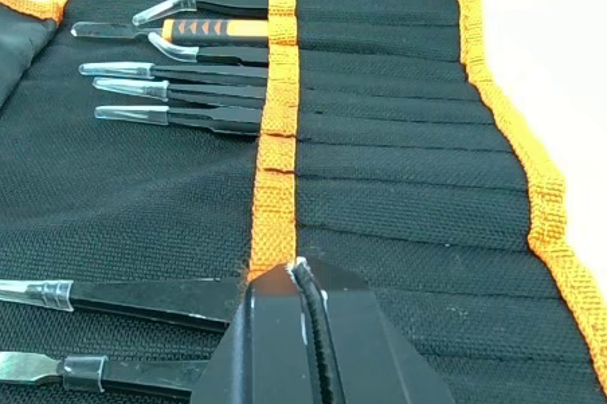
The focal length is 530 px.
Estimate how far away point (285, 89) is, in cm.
16.9
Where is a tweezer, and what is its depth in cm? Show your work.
Location: (206, 94)
Edges: (95, 87), (264, 97)
Apparent span = √((264 − 95)² + (97 − 87)²) = 169 px
Real span ≈ 5.6 cm
Depth = focal length × real span ÷ apparent span = 530 × 5.6 ÷ 169 = 17.6 cm
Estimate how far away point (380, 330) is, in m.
0.070
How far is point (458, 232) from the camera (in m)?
0.130
